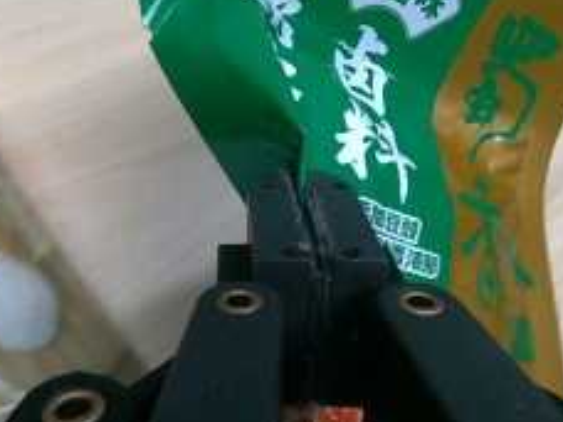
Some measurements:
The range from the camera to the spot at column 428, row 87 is 16.7 cm.
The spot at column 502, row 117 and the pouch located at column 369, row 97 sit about 4.8 cm from each other.
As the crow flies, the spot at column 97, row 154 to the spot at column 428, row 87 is 12.0 cm.
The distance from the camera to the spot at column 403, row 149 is 16.2 cm.
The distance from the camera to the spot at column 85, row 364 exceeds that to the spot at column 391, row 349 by 8.8 cm.
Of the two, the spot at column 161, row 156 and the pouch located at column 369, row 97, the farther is the spot at column 161, row 156.
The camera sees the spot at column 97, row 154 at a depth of 19.7 cm.
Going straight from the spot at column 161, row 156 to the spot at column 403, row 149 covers 9.3 cm.
